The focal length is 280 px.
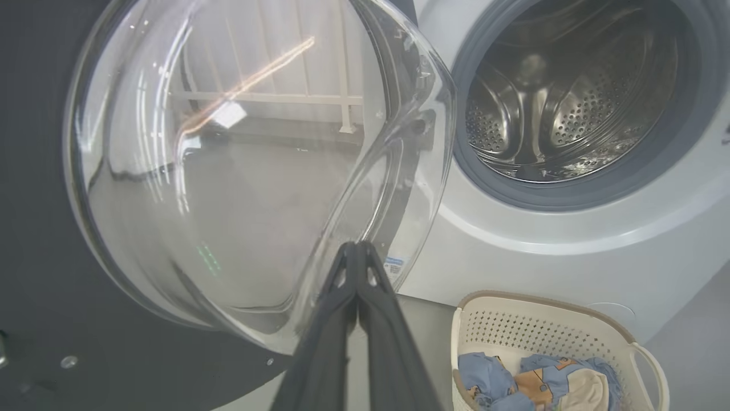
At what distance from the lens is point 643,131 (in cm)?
36.8

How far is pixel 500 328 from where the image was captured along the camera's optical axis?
21.17 inches

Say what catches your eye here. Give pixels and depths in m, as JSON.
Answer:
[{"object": "drum", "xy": [570, 115], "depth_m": 0.612}]

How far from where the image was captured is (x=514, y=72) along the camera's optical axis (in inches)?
23.71

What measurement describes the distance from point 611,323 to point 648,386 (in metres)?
0.097

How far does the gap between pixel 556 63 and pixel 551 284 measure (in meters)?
0.438

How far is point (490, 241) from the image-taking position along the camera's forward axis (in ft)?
1.614

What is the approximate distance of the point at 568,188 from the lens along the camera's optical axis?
42.5 centimetres

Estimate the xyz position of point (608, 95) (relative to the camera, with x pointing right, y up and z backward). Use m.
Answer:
(0.492, 0.206, -0.552)

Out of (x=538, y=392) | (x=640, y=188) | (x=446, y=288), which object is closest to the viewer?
(x=640, y=188)

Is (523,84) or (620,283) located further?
(523,84)

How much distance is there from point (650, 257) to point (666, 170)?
0.142 meters

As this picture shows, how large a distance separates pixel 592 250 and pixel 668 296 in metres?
0.159

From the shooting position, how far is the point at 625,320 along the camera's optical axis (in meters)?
0.495

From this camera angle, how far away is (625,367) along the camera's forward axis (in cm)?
41.3

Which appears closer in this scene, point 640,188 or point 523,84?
point 640,188

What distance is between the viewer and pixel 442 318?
0.612 meters

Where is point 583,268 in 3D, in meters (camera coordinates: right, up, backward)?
(0.365, -0.117, -0.462)
